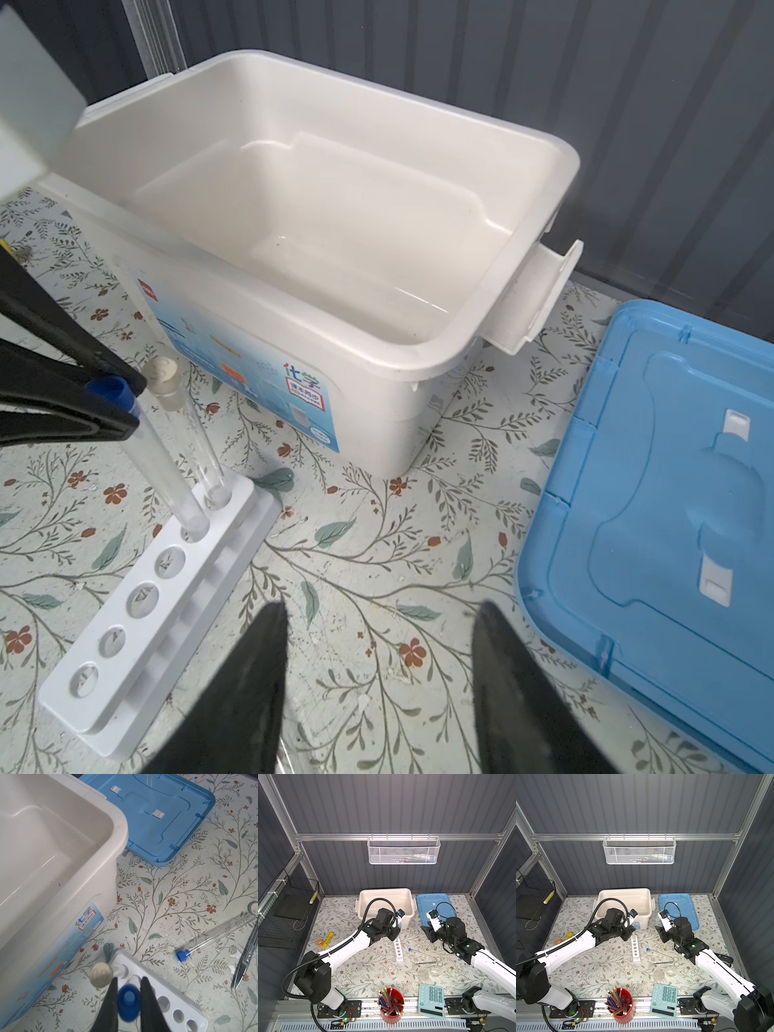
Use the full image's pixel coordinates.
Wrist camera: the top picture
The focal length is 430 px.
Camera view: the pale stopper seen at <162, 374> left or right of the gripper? left
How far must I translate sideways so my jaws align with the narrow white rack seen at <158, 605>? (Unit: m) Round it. left 0.12 m
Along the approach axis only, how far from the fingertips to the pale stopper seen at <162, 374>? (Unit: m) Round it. 0.11 m
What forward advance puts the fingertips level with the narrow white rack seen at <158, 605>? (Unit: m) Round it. 0.10 m
